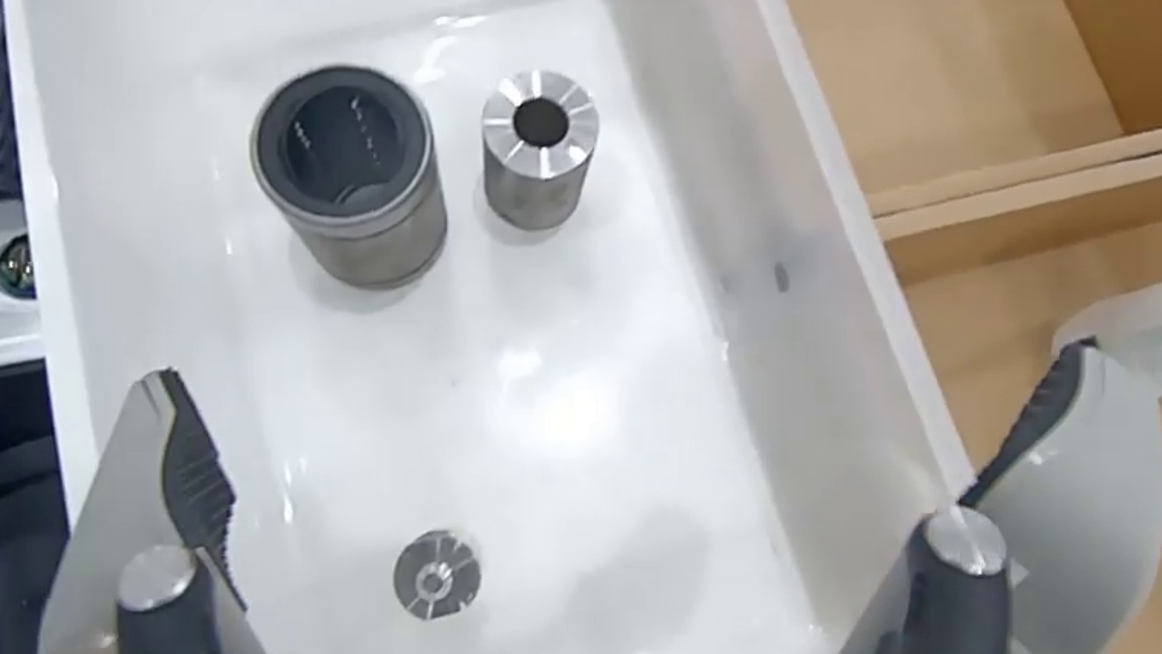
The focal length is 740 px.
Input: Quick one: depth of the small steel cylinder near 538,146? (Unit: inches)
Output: The camera is 9.9in from the small steel cylinder near 538,146.
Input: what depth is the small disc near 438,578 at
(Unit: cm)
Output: Its depth is about 20.4cm.
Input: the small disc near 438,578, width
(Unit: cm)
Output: My estimate is 2.4cm.
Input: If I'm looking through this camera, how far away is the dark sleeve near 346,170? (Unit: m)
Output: The dark sleeve near 346,170 sits about 0.246m away.
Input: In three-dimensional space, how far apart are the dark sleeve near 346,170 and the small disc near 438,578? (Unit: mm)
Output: ~135mm
